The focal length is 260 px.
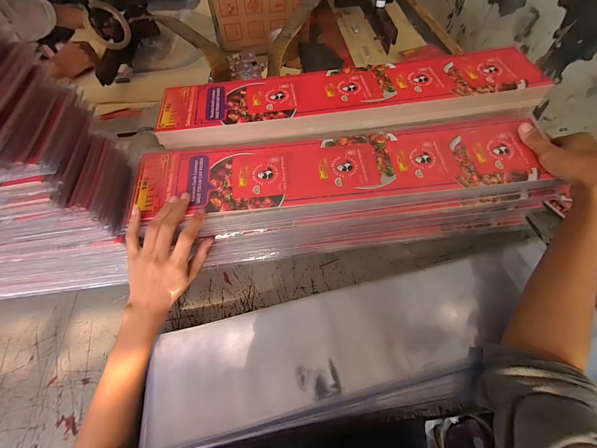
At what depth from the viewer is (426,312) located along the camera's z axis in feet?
1.15

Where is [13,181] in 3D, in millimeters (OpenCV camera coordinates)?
(-251, -37, 229)

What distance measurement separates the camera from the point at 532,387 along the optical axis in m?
0.25

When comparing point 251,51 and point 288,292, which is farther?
point 251,51

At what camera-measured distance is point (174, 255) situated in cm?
30.6

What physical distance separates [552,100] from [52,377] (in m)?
1.56

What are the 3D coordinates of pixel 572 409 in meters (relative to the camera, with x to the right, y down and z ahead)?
(0.241, 0.163, 0.229)

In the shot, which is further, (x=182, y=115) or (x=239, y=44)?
(x=239, y=44)

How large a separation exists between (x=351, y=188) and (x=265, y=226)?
0.13 metres

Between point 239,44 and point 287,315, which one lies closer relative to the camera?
point 287,315

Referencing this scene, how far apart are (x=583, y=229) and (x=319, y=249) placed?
12.46 inches

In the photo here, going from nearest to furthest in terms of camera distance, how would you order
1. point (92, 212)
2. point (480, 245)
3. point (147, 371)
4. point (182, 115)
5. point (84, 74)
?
1. point (92, 212)
2. point (147, 371)
3. point (182, 115)
4. point (480, 245)
5. point (84, 74)

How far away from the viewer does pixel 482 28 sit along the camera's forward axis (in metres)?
1.27

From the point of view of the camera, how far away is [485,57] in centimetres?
41.3

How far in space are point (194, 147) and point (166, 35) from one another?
656mm

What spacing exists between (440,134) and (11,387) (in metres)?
0.69

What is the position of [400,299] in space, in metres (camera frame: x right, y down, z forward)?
(0.143, 0.106, 0.366)

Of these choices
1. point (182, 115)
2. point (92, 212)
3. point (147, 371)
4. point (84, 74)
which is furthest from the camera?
point (84, 74)

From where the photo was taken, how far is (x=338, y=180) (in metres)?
0.34

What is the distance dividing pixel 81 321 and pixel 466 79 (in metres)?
0.68

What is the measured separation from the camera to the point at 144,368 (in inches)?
12.48

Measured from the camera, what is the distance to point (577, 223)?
0.29 m

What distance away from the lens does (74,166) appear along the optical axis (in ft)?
0.91
